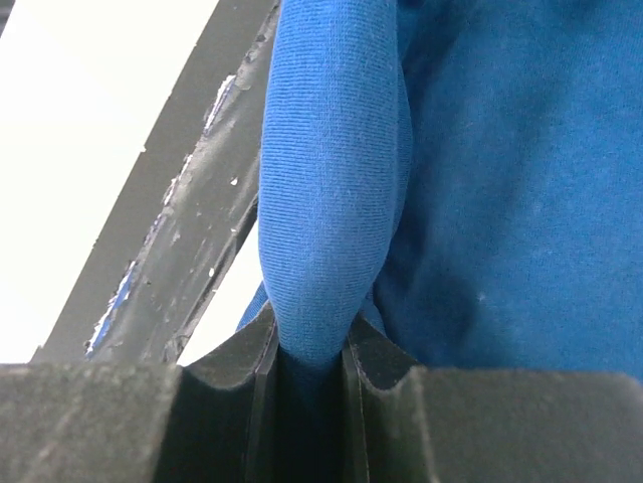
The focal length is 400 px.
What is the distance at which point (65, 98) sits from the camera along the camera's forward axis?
37.2 cm

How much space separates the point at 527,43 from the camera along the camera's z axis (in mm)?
119

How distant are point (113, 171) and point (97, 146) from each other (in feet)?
0.132

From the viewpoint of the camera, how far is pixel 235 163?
220 millimetres

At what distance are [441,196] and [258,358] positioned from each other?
0.083 meters

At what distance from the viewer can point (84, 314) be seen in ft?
0.919

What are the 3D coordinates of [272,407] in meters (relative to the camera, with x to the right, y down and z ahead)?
(-0.010, 0.033, 0.080)

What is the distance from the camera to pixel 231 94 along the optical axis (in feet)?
0.755

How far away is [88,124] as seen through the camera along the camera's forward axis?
0.332 metres

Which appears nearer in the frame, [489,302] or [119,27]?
[489,302]

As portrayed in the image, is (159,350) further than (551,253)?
Yes

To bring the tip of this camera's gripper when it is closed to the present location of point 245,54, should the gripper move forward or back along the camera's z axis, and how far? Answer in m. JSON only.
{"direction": "forward", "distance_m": 0.079}

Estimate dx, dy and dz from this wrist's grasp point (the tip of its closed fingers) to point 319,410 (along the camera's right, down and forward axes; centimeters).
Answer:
(0.1, 1.9, -5.7)

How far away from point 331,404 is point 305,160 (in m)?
0.056

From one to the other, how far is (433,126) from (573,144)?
43 millimetres

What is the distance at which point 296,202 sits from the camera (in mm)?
82

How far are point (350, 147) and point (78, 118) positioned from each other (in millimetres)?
358

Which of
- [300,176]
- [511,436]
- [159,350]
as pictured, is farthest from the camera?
[159,350]

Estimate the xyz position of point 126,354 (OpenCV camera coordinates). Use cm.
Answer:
(-12.3, 6.8, 24.7)

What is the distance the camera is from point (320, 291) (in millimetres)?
84

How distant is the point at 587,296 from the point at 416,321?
50 millimetres

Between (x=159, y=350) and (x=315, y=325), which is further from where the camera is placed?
(x=159, y=350)

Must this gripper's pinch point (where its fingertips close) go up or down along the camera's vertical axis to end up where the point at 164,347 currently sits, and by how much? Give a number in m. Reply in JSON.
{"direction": "down", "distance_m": 0.040}

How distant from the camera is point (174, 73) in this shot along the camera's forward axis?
0.882 ft

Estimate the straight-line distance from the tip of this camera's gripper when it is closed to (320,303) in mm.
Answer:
65

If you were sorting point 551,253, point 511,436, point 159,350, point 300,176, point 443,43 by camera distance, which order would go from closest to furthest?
point 511,436 → point 300,176 → point 551,253 → point 443,43 → point 159,350

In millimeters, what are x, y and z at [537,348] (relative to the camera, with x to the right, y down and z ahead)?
(62, 30, 113)
